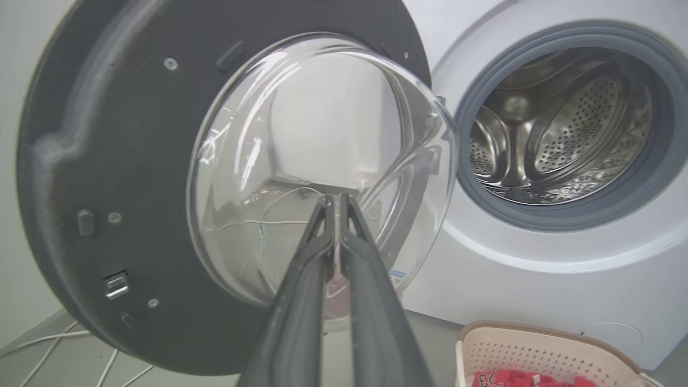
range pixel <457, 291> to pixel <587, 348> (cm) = 23.9
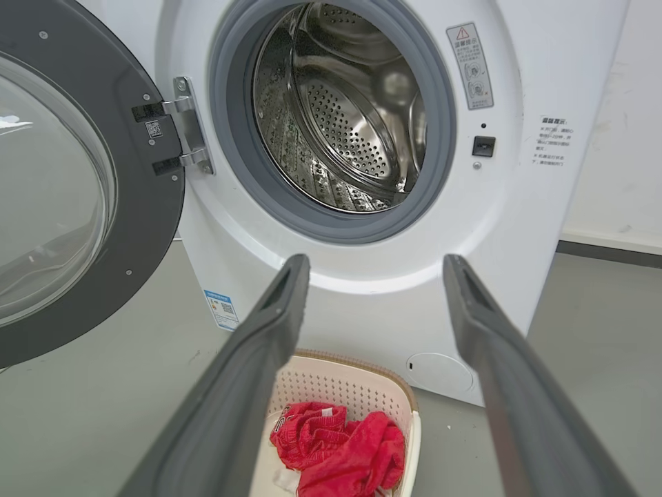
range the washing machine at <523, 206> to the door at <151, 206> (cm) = 48.6
